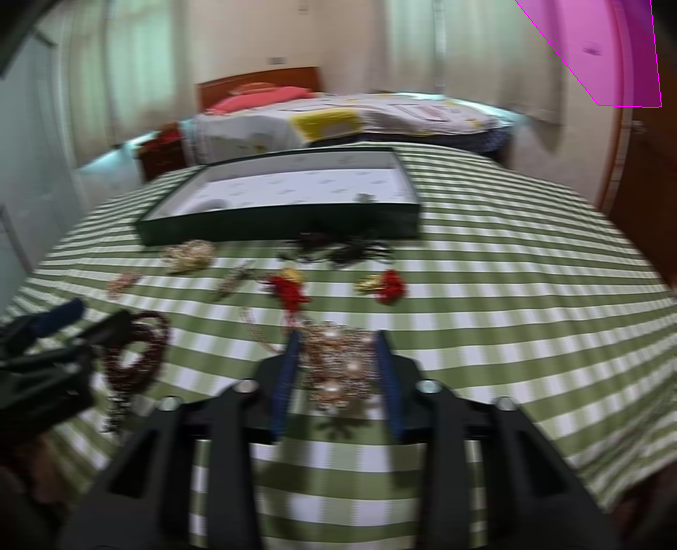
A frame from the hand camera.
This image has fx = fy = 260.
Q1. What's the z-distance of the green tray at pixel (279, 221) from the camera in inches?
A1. I'd estimate 9.2 inches.

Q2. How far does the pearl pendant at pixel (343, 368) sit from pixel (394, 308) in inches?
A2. I'd say 2.7 inches.

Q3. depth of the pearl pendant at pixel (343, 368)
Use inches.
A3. About 4.8 inches from the camera.

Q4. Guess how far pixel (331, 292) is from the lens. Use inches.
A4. That's 7.5 inches.

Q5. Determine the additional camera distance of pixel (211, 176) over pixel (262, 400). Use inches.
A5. Around 13.5 inches deeper.

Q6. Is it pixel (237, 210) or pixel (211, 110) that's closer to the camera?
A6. Pixel (237, 210) is closer.

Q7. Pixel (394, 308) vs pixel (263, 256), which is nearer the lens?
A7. That would be pixel (394, 308).

